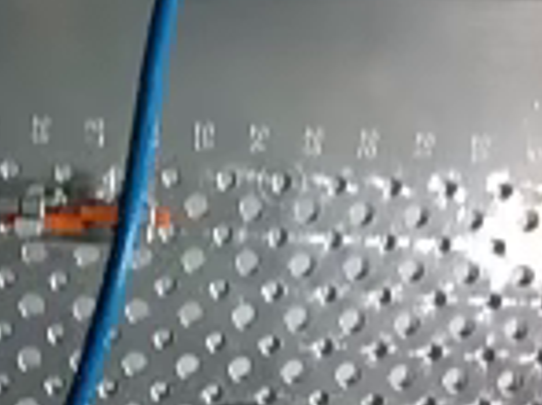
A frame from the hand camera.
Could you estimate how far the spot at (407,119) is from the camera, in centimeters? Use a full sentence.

Seen from the camera, the spot at (407,119) lies at a depth of 42.5 centimeters.

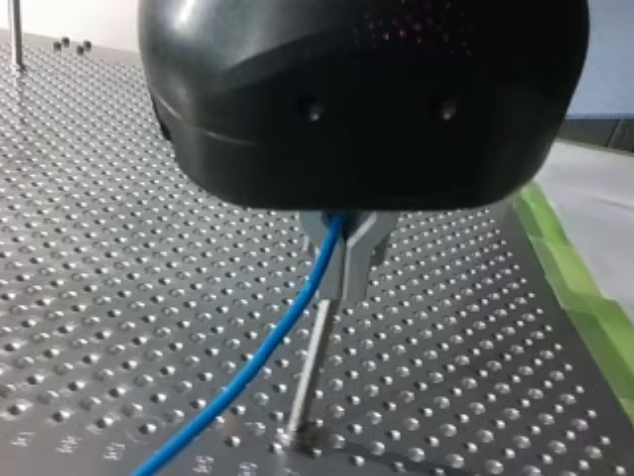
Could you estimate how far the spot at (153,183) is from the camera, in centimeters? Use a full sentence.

Seen from the camera, the spot at (153,183) lies at a depth of 50.2 centimeters.

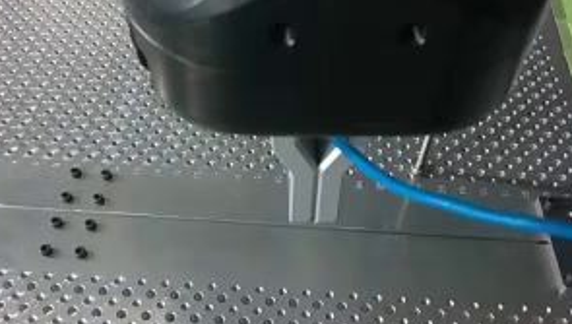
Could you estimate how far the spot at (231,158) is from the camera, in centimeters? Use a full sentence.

Seen from the camera, the spot at (231,158) lies at a depth of 59.4 centimeters.

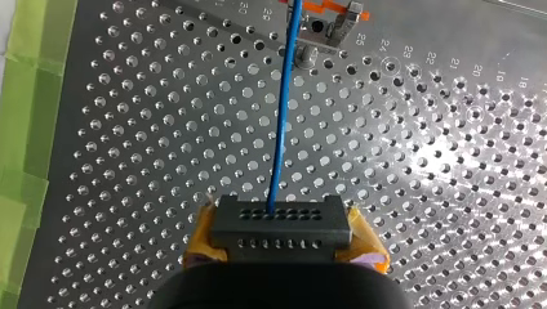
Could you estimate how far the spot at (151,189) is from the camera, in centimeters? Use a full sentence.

Seen from the camera, the spot at (151,189) lies at a depth of 34.4 centimeters.

